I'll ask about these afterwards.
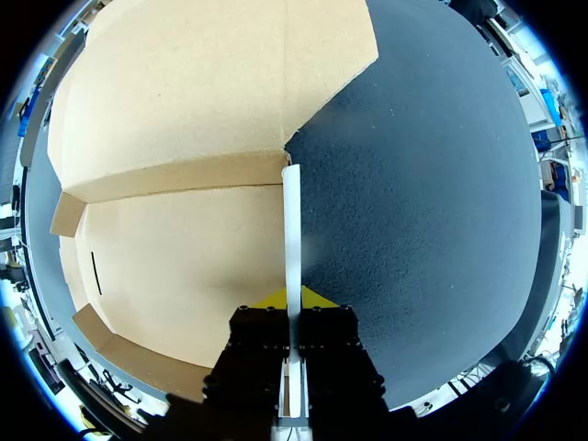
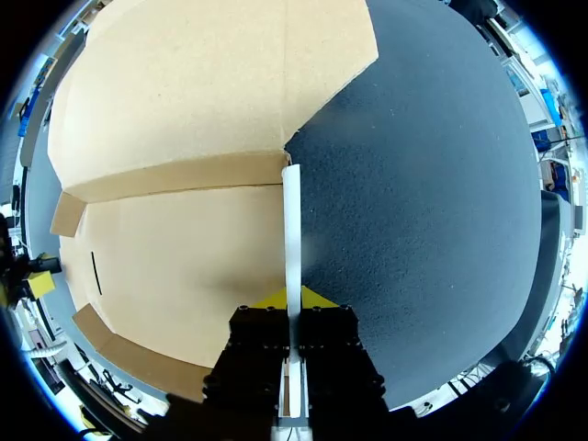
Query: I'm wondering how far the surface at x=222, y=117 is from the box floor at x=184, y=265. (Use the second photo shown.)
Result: It comes to 93 millimeters.
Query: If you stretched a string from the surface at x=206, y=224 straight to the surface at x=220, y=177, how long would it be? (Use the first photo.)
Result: Around 27 millimeters.
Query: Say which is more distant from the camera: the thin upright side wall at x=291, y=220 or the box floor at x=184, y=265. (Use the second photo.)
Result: Farther: the box floor
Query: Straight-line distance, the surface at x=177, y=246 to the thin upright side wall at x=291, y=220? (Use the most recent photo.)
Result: Close to 80 millimeters.
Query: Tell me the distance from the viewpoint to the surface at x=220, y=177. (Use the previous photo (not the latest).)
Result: Roughly 97 millimeters from the viewpoint.
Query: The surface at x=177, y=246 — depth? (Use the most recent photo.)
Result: I'd say 103 millimeters.
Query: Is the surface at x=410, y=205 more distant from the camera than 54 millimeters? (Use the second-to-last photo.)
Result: Yes
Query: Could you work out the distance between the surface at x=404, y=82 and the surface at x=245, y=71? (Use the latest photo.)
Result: About 117 millimeters.
